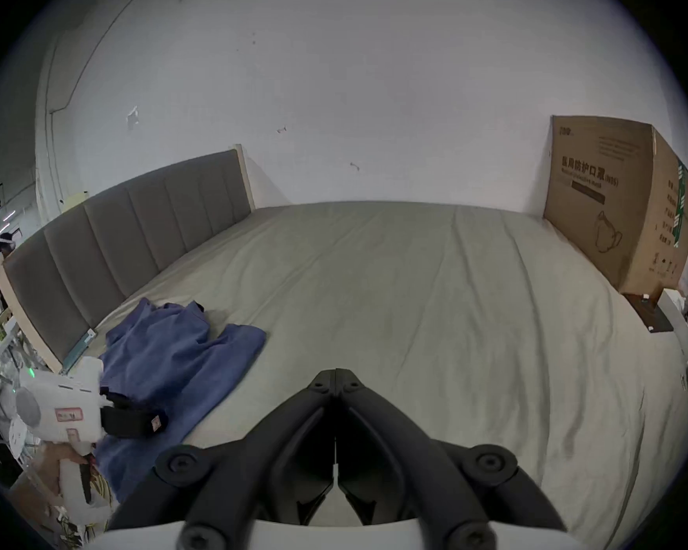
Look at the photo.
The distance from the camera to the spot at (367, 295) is 0.405 m.
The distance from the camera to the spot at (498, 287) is 0.382 m.
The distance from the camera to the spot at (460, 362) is 0.261 m.
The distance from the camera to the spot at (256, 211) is 1.097 m.
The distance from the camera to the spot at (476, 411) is 0.200 m.
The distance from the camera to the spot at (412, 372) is 0.261 m.
